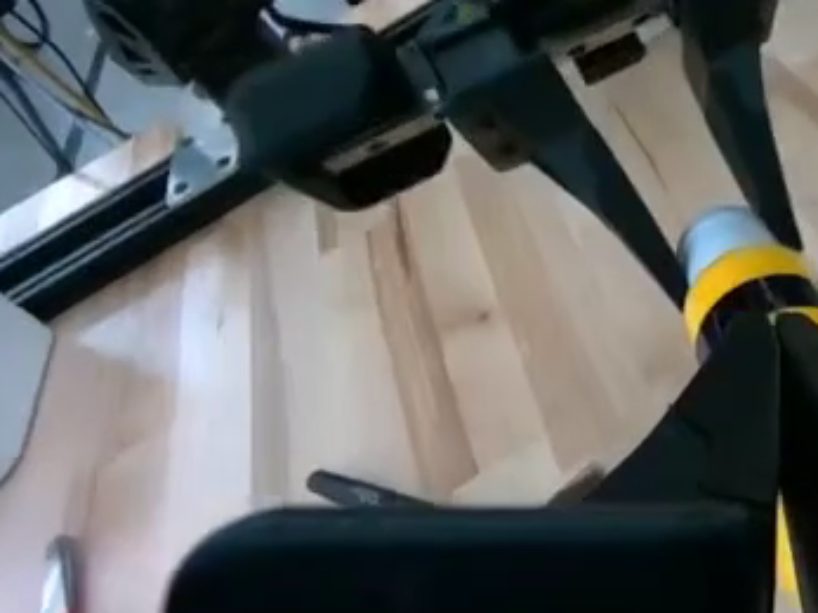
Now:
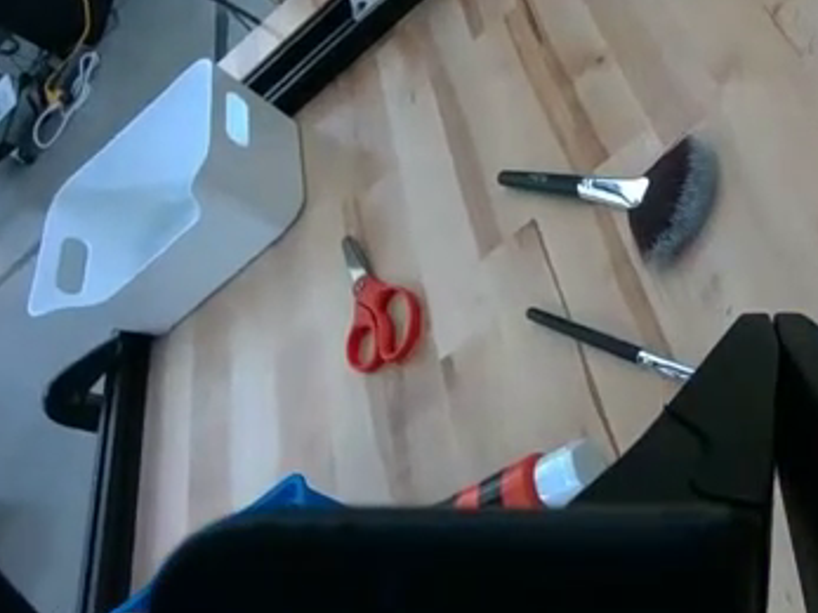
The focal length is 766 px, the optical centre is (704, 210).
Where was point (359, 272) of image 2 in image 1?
[57, 610]
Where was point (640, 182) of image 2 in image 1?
hidden
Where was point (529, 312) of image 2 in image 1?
out of view
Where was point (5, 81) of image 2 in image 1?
out of view
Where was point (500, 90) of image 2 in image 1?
[341, 336]
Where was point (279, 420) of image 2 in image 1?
out of view
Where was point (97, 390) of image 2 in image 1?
out of view
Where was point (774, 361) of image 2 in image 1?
on the gripper
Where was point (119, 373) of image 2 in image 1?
out of view
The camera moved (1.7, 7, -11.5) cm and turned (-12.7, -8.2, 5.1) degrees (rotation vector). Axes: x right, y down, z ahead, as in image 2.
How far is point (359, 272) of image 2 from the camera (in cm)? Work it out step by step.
Match in image 1: (57, 610)
Lens distortion: too large to triangulate
Depth ≈ 49.9 cm
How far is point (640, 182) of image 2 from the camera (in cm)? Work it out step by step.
Match in image 1: hidden, so can't triangulate
Depth ≈ 40.3 cm
